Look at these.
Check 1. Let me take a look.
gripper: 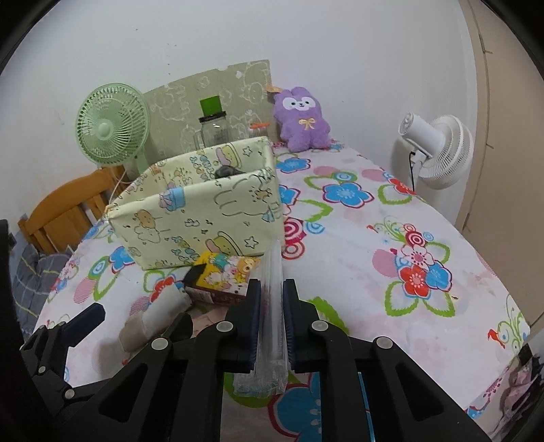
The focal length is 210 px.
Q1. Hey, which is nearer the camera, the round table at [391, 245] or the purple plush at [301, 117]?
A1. The round table.

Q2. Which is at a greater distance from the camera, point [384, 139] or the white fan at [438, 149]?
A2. Point [384, 139].

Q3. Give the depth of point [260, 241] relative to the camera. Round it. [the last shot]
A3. About 0.21 meters.

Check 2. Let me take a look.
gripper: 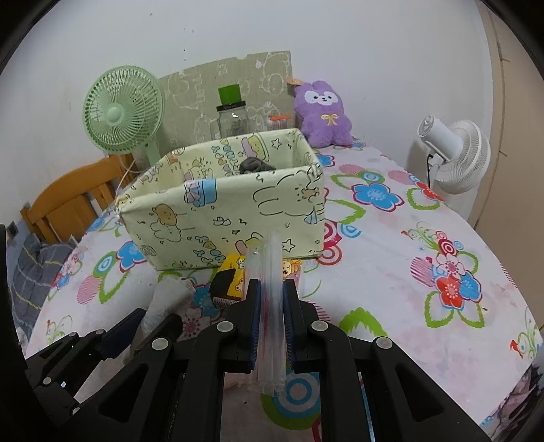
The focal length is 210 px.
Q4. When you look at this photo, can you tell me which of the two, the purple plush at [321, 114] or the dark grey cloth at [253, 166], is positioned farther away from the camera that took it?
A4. The purple plush.

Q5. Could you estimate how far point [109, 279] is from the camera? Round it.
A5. About 0.22 meters.

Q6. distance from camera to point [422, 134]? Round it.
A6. About 0.48 meters.

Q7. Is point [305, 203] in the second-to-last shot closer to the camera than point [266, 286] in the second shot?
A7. Nope.

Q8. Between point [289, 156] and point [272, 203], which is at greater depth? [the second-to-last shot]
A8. Point [289, 156].

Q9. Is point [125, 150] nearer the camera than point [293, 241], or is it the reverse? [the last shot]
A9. Point [293, 241].

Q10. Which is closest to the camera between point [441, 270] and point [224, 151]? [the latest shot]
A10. Point [441, 270].

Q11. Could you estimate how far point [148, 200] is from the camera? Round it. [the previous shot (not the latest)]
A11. About 0.17 meters.

